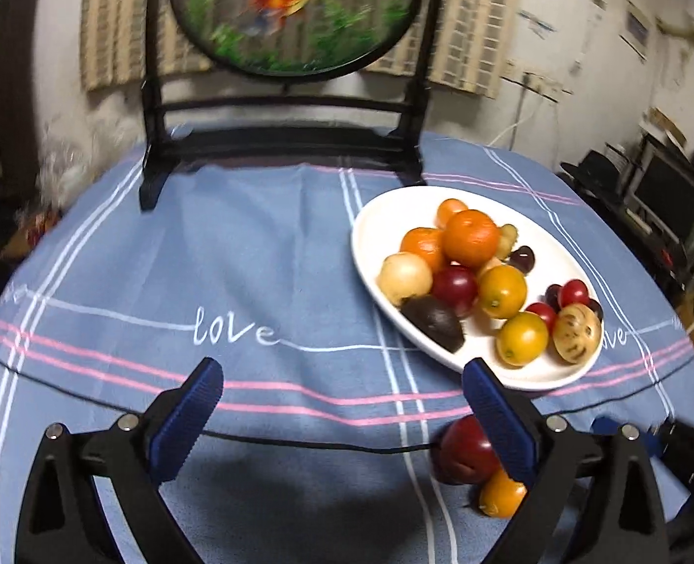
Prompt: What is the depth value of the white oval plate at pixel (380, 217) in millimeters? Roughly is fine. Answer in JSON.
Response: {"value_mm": 282}

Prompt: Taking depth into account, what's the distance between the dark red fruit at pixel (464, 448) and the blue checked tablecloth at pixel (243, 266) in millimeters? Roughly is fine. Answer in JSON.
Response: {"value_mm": 205}

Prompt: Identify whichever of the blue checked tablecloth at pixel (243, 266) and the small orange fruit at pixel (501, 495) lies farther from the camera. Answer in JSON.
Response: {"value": "blue checked tablecloth"}

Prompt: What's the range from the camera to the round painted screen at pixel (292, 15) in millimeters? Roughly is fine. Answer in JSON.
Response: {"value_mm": 238}

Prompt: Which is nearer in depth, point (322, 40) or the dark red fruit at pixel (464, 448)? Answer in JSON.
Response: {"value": "dark red fruit at pixel (464, 448)"}

